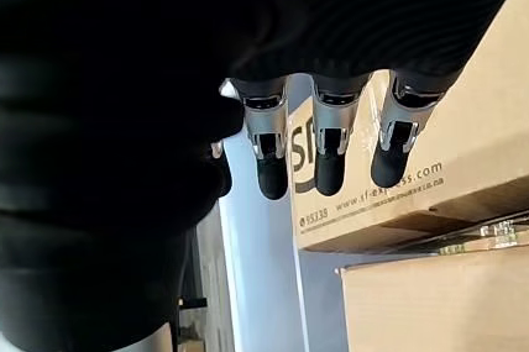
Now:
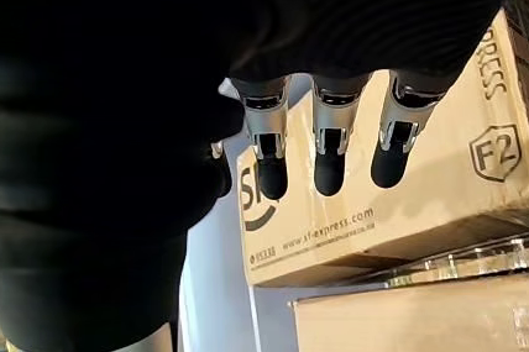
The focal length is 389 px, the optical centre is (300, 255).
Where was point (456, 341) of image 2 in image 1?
[526, 306]
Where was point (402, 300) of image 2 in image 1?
[464, 265]
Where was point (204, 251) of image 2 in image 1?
[251, 214]
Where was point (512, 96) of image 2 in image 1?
out of view
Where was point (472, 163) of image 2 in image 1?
out of view
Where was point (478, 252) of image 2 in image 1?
out of view
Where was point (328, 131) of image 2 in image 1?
on the gripper
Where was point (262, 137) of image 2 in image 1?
on the gripper
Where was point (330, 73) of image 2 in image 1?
on the gripper
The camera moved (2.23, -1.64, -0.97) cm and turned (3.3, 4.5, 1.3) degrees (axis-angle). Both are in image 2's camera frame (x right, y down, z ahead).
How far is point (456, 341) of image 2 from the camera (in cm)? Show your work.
Match in image 1: (526, 306)
Lens distortion: small
Without the rotation = (526, 306) rotated by (-3.3, -4.5, -1.3) degrees = (490, 322)
Disparity in x = 490 - 456 = 34 px
Pixels from centre = 490 - 300 = 190 px
Depth = (focal length * move right - pixels from centre * move ahead) / disparity = (389 * 2.23 - 190 * (-0.97)) / 34 = (867.47 - (-184.3)) / 34 = 1051.77 / 34 = 30.9 cm
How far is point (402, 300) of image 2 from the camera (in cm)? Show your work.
Match in image 1: (464, 265)
Lens distortion: small
Without the rotation = (464, 265) rotated by (-3.3, -4.5, -1.3) degrees = (430, 284)
Disparity in x = 430 - 402 = 28 px
Pixels from centre = 430 - 300 = 130 px
Depth = (focal length * move right - pixels from centre * move ahead) / disparity = (389 * 2.23 - 130 * (-0.97)) / 28 = (867.47 - (-126.1)) / 28 = 993.57 / 28 = 35.5 cm
